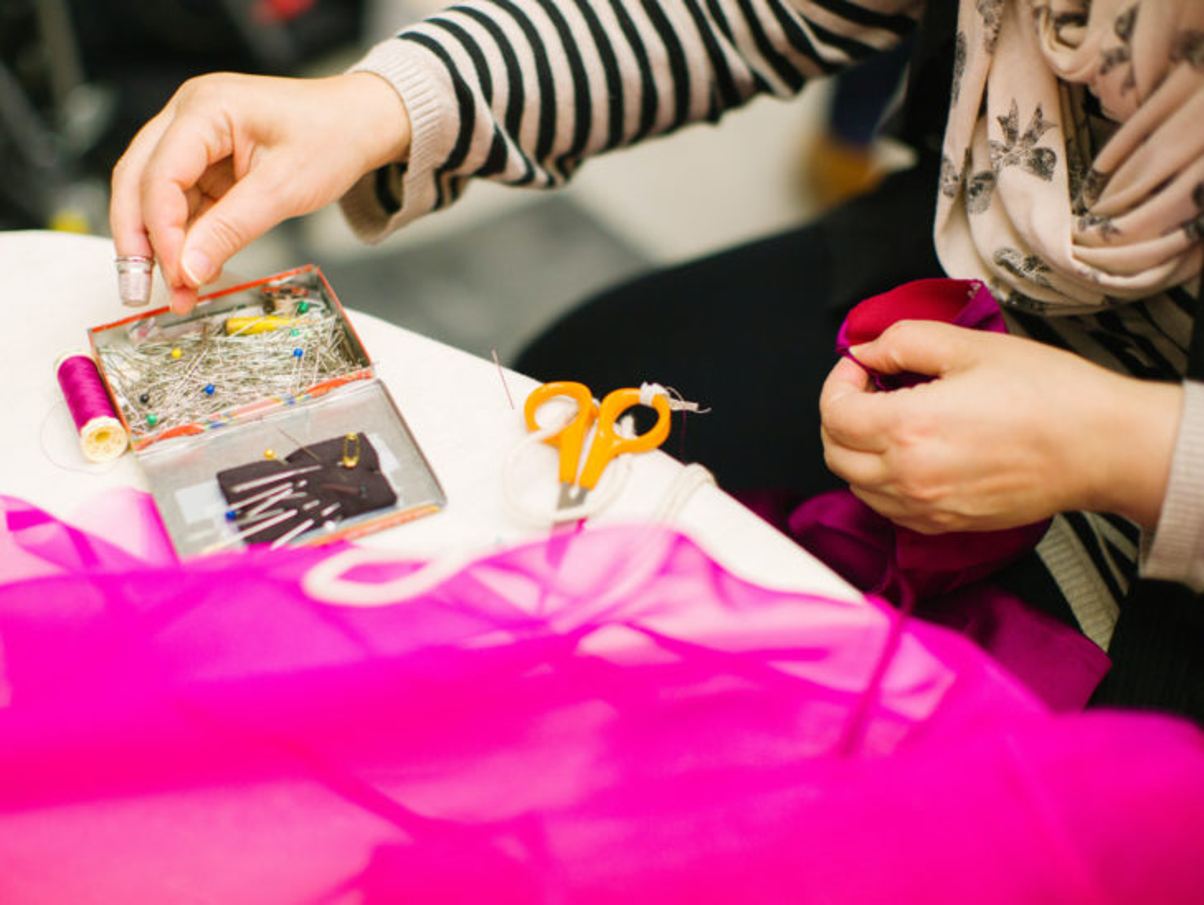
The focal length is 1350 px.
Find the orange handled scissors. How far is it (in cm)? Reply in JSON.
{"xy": [600, 438], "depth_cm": 57.5}
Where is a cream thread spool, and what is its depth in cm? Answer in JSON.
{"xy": [91, 408], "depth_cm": 58.1}
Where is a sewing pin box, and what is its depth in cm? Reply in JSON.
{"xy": [261, 418], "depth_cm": 59.6}
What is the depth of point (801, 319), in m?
0.775
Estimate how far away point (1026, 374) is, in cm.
53.7
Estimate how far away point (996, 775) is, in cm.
46.5
